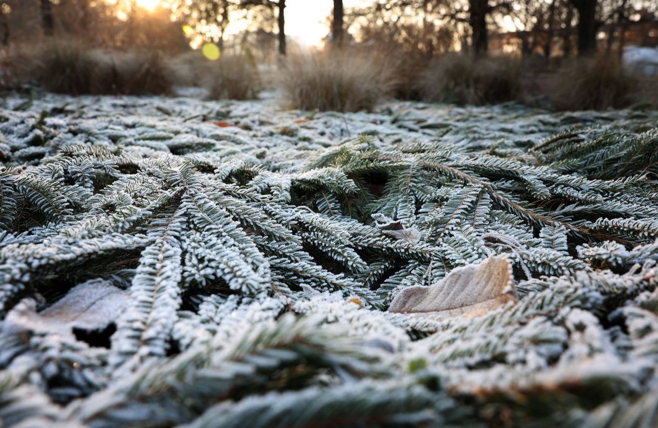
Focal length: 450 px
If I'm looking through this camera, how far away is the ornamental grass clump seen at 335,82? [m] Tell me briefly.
1.99m, roughly.
